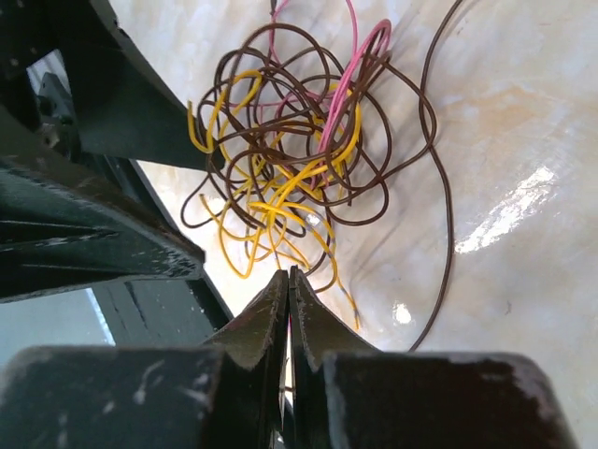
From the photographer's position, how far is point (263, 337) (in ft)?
0.269

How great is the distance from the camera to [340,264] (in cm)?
18.2

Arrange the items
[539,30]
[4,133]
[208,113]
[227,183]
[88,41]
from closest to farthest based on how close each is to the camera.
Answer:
1. [4,133]
2. [539,30]
3. [88,41]
4. [227,183]
5. [208,113]

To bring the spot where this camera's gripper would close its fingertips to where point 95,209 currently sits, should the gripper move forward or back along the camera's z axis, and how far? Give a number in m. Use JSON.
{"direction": "back", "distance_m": 0.032}

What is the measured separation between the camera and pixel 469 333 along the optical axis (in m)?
0.146

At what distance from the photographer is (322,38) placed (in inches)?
7.22

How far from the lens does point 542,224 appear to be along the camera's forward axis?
0.425ft

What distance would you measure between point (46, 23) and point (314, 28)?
120 millimetres

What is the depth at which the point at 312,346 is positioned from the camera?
0.075m

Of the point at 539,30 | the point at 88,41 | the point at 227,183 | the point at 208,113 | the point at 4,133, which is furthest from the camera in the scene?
the point at 208,113

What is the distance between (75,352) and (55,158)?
0.319 feet

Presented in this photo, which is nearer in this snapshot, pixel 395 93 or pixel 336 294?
pixel 395 93

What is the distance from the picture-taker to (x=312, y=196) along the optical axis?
0.176 meters

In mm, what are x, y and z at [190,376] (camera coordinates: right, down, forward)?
(-10, 13, 32)

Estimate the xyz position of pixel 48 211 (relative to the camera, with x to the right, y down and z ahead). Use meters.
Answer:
(-0.081, -0.005, 0.116)

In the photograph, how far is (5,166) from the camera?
3.85 inches

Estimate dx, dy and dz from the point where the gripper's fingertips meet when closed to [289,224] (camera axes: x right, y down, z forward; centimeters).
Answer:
(-0.2, -2.2, 5.0)

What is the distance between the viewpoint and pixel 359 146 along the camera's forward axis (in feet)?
0.558

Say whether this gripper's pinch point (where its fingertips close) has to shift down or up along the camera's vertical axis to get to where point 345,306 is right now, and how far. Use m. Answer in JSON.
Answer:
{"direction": "down", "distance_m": 0.019}

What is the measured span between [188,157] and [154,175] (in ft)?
0.321

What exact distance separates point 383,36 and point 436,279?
10.8 centimetres

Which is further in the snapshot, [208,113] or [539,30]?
[208,113]

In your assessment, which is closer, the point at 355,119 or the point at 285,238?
the point at 355,119

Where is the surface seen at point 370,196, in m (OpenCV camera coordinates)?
(0.033, -0.014, 0.171)

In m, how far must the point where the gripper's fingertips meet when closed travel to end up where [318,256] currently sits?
0.044

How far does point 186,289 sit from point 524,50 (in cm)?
23.3

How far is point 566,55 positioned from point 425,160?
2.26 inches
